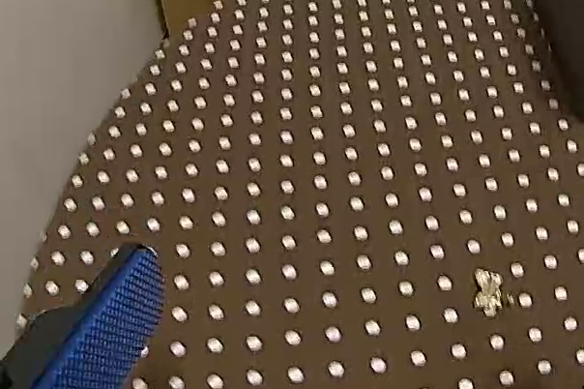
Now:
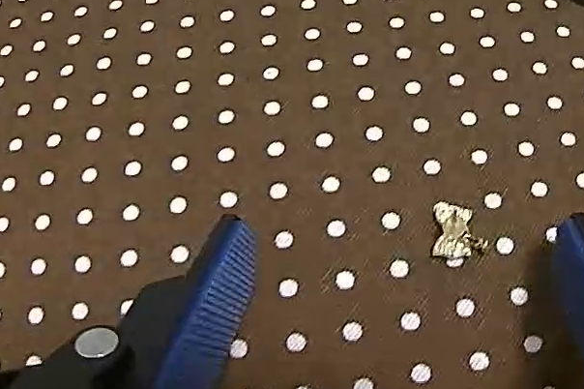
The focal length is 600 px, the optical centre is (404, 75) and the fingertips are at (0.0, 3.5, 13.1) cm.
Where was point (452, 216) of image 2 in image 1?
[488, 279]
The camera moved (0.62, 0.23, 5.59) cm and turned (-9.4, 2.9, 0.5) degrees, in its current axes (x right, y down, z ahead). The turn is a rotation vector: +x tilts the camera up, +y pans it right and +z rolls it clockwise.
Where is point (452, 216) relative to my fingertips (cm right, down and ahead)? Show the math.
Same point in image 1: (488, 279)
Lens distortion: too large to triangulate
Depth ≈ 12.7 cm
Right of the camera = (x − centre x) × depth ÷ focal length = (452 − 404) × 12.7 ÷ 600 = 1.0 cm
Down from the camera = (y − centre y) × depth ÷ focal length = (216 − 75) × 12.7 ÷ 600 = 3.0 cm
Offset = (right, down, depth) − fingertips = (1.0, 3.0, 12.7) − (0.0, 3.5, 13.1) = (1.0, -0.5, -0.4) cm
Is that point where the fingertips would close? yes
